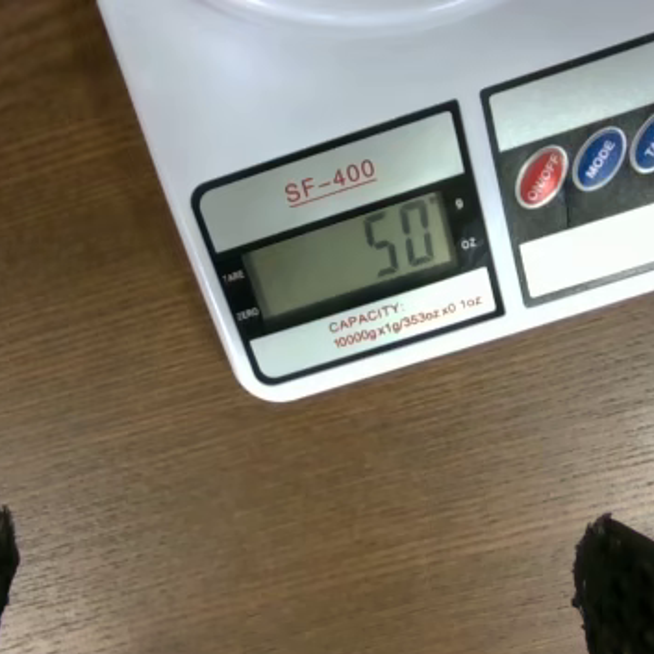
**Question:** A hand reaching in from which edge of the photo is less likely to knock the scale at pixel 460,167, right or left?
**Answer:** left

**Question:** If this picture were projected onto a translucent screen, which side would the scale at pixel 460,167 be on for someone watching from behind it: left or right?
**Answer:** left

